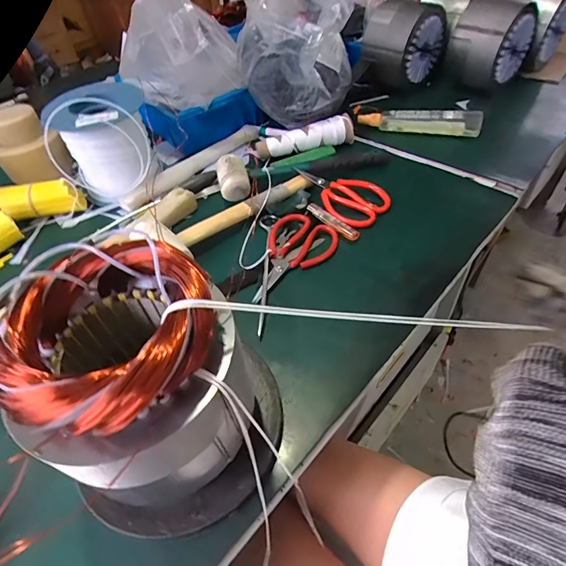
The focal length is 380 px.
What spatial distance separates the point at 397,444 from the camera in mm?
1032

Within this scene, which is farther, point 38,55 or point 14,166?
point 38,55

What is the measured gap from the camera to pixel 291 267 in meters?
0.506

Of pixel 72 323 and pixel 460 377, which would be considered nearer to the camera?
pixel 72 323

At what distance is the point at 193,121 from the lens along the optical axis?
67.9 centimetres

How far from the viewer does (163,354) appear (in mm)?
233

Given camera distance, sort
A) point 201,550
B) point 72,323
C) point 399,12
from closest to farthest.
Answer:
point 72,323 → point 201,550 → point 399,12

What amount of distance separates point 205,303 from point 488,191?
519mm

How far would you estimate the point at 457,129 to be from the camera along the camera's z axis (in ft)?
2.247

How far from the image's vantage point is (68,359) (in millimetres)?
282

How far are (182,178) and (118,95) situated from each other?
154mm

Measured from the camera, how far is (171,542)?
31.4 centimetres

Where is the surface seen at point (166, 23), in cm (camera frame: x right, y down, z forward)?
(-17.9, -39.8, 58.8)

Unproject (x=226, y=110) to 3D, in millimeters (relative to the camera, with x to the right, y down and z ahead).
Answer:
(-101, -306, 678)

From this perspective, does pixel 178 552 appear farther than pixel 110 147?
No

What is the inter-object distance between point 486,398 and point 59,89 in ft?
5.855

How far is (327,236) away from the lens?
0.550 meters

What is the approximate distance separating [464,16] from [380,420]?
0.786 metres

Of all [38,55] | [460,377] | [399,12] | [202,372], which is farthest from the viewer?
[38,55]

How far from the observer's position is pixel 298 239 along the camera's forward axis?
0.529m

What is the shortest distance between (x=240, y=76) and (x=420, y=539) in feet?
2.362

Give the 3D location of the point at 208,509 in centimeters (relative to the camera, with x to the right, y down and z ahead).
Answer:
(-6.2, 19.0, 32.1)

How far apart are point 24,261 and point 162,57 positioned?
0.379m
